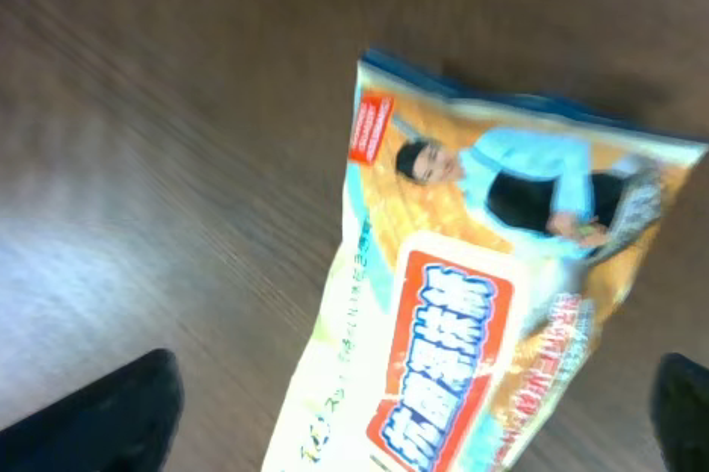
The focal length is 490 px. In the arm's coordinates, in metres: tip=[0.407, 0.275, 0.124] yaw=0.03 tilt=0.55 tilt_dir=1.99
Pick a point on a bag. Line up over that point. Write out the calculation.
Bag: at (511, 191)
Where the gripper would land: (469, 309)
Gap right in the picture ≈ 0.016 m
Gap up in the picture ≈ 0.043 m
Picture right, in the arm's axes = (cos(yaw), sin(yaw)) = (cos(0.03), sin(0.03)) = (1.000, 0.030)
Picture up, in the arm's axes = (-sin(yaw), cos(yaw)) = (-0.030, 1.000)
Move = gap right · picture right + gap up · picture up = 0.016 · (1.000, 0.030) + 0.043 · (-0.030, 1.000) = (0.015, 0.043) m
Target = tip + move = (0.407, 0.275) + (0.015, 0.043) = (0.422, 0.318) m
Length of the move = √(0.015² + 0.043²) = 0.046 m
Lined up already (within 0.02 m)? 0.046 ≥ 0.02, so no
